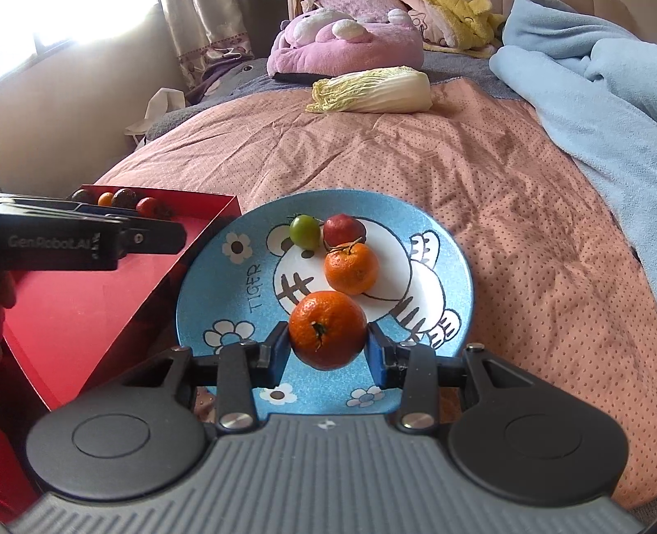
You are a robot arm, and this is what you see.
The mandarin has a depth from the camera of 5 in.
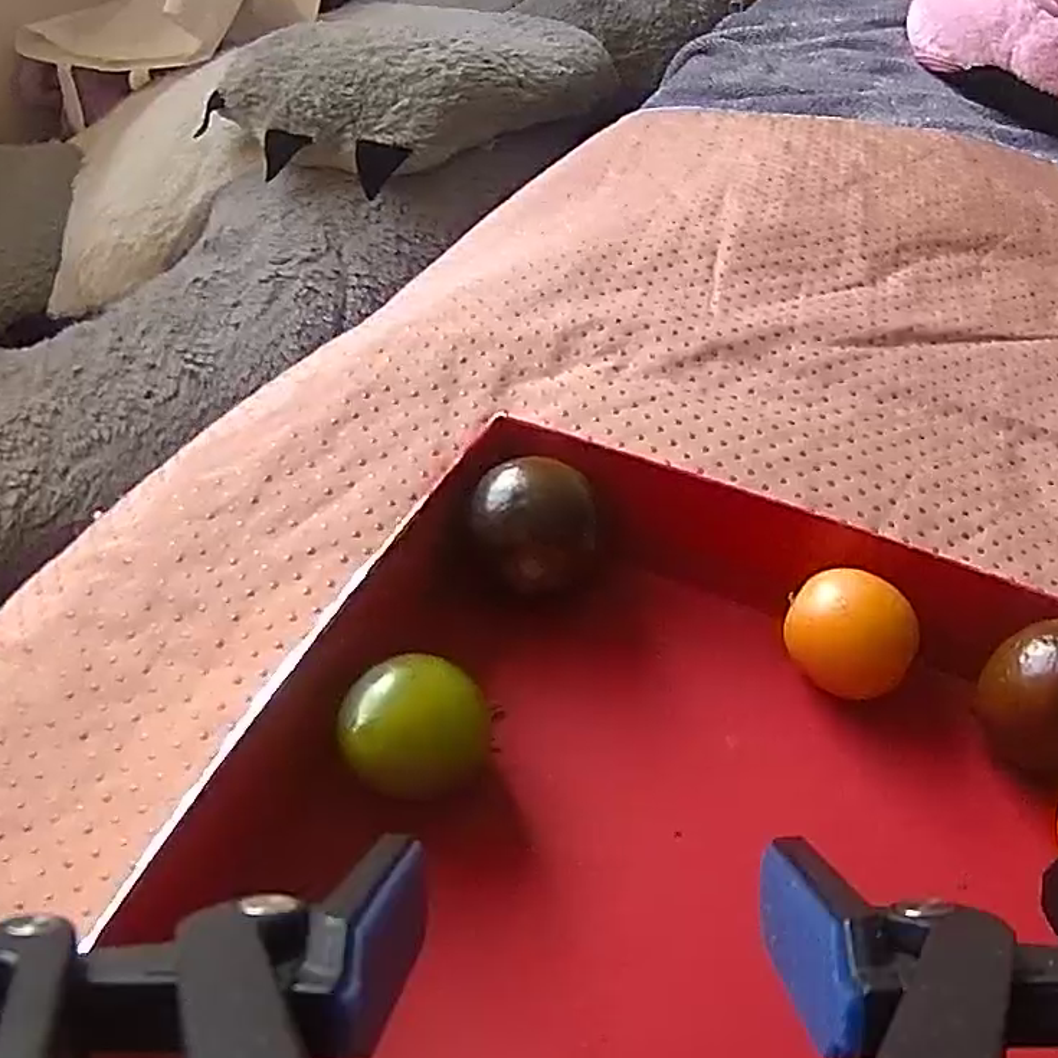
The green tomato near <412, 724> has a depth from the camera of 8 in.
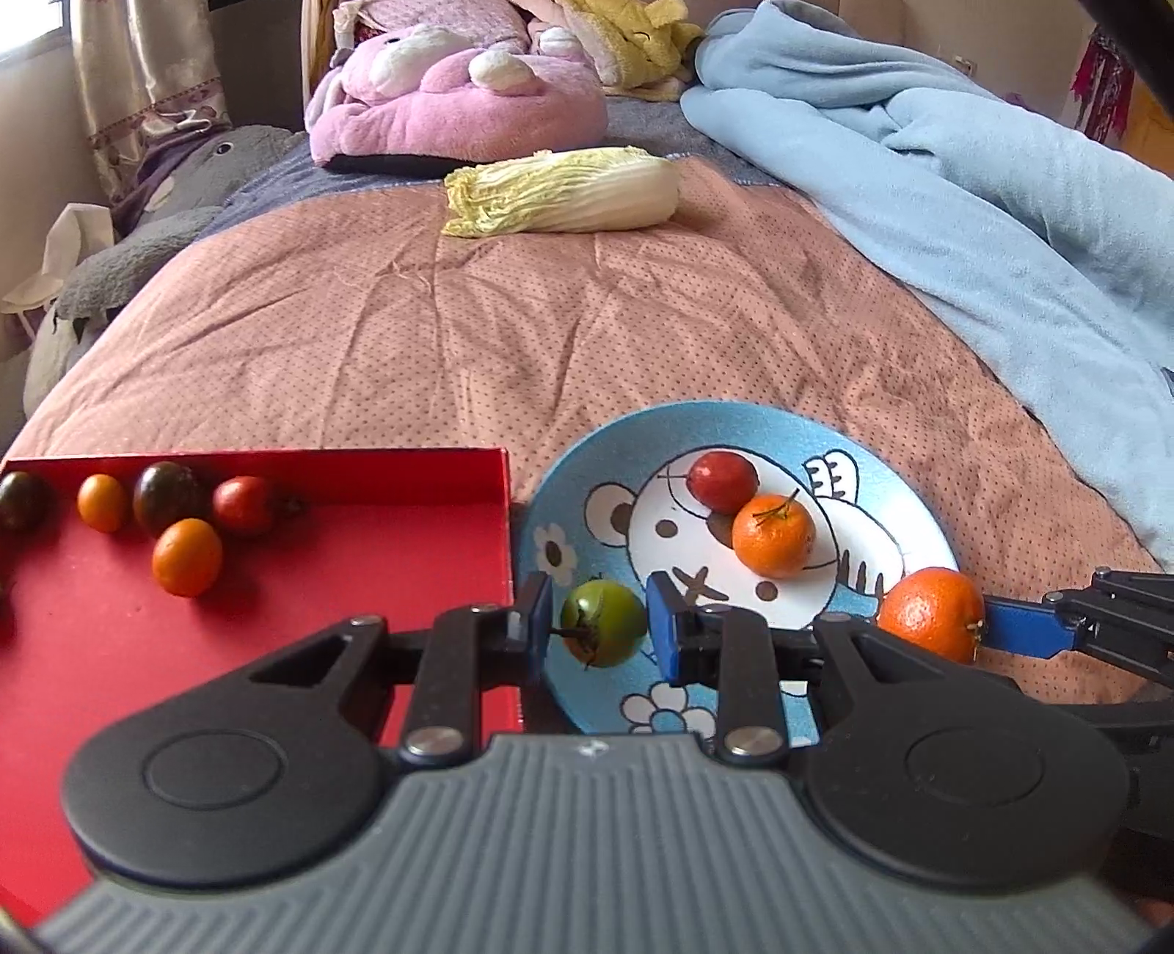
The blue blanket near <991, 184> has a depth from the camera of 16 in.
